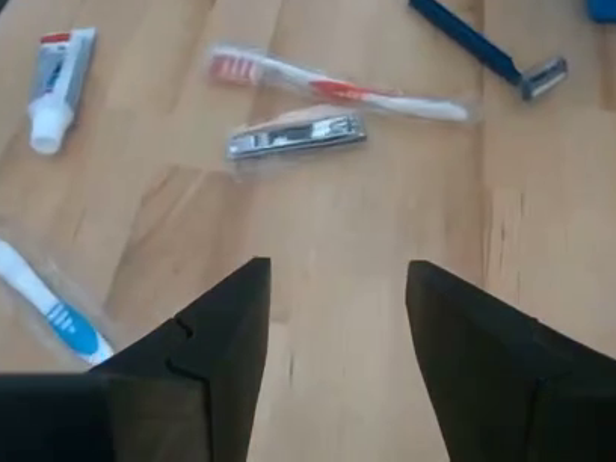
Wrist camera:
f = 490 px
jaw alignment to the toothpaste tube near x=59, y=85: left: 15.5 cm, up: 1.4 cm
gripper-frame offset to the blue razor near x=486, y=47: right: 10.4 cm, up: 3.4 cm, forward: 22.2 cm
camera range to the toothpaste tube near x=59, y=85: 29.1 cm
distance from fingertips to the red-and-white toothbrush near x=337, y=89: 20.5 cm
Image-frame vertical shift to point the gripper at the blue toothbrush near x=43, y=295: down
